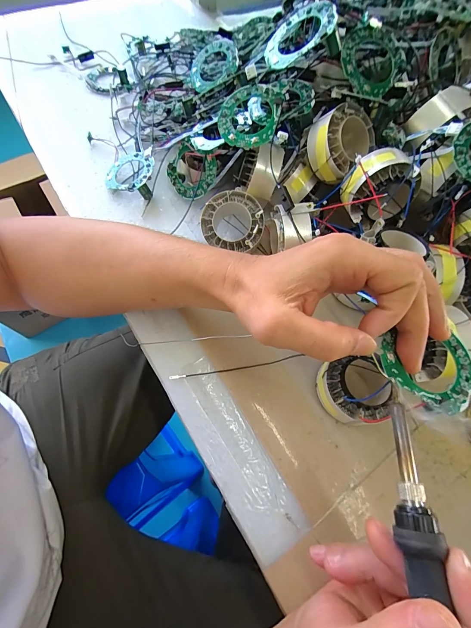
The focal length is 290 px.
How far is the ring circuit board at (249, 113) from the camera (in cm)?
28.1
